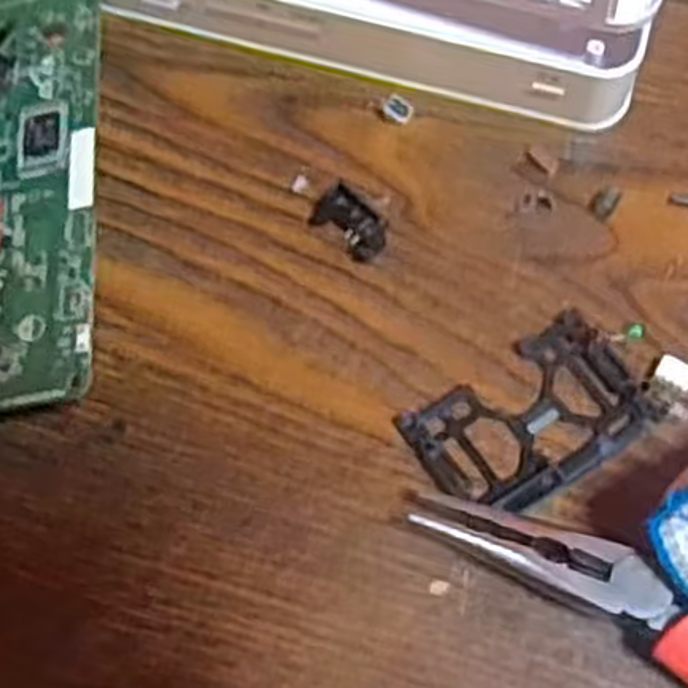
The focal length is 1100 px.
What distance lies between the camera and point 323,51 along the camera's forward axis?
1.115ft

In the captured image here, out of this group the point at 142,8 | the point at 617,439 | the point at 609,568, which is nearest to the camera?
the point at 609,568

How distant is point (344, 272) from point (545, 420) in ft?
0.237

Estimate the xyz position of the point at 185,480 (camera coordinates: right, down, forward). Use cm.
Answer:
(-4.2, 3.7, 29.6)

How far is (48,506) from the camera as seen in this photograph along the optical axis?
293 mm

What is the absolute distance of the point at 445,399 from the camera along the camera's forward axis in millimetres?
304

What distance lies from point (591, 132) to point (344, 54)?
0.263ft

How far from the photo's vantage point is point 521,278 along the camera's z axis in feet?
1.052

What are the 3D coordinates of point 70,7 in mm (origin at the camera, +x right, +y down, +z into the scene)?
(-79, -97, 322)

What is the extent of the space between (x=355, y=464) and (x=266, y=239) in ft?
0.243

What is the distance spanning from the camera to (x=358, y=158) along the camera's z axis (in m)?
0.336

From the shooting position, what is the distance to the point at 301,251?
0.324 metres

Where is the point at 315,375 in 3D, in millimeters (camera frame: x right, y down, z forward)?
(-8, 9, 309)

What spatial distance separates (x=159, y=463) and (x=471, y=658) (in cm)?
9.7

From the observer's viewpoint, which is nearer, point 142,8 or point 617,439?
point 617,439

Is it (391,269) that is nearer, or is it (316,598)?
(316,598)

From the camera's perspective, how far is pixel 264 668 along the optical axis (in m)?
0.277

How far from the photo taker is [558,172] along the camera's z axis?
0.333m

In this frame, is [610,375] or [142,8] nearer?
[610,375]

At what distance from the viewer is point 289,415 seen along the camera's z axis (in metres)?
0.304

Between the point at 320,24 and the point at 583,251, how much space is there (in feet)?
0.346

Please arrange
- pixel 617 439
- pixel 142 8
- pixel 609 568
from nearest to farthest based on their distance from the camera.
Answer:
pixel 609 568, pixel 617 439, pixel 142 8

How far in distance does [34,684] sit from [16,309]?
3.71 inches
